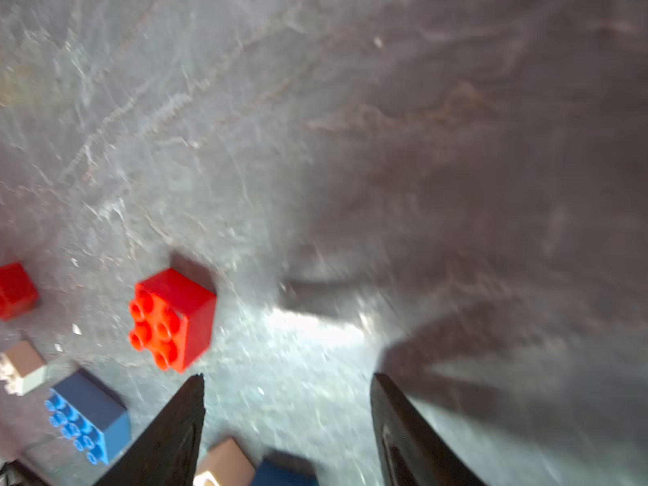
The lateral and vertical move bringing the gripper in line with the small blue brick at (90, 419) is fourteen centimetres left and eleven centimetres down.
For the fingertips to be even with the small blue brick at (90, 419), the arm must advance six centimetres.
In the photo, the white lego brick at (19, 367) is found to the left of the gripper.
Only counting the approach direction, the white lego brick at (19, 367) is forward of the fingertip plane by eleven centimetres.
